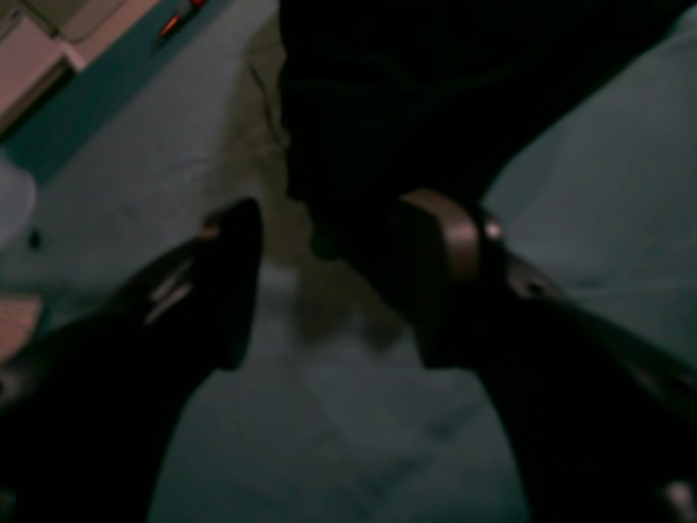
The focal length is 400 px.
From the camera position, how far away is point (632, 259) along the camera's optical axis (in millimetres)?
183

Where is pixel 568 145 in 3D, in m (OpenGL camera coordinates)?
(0.119, 0.063, -0.214)

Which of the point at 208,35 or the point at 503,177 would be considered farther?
the point at 208,35

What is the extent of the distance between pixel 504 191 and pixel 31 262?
385 mm

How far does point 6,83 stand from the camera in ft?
1.52

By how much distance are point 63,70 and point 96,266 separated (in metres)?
0.29

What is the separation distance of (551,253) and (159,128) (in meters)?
0.33

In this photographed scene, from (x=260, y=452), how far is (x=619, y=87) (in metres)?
0.28

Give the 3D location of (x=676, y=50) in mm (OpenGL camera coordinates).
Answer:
(178, 114, -212)

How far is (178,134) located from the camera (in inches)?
13.31

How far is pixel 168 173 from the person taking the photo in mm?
324

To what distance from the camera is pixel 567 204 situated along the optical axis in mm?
203

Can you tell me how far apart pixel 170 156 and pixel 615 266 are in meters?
0.32

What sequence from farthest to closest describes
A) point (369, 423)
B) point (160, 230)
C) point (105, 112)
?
point (105, 112)
point (160, 230)
point (369, 423)

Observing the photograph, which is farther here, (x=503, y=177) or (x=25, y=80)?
(x=25, y=80)

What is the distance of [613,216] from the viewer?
193mm

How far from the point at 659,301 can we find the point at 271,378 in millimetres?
195

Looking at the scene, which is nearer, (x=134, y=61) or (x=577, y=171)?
(x=577, y=171)

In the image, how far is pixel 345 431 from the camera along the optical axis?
20.1 cm

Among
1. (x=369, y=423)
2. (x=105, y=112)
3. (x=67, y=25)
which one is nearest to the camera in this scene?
(x=369, y=423)

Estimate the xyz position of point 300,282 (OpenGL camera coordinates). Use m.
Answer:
(-0.030, -0.013, -0.242)

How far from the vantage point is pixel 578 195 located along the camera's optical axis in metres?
0.20

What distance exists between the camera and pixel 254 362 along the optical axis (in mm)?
232
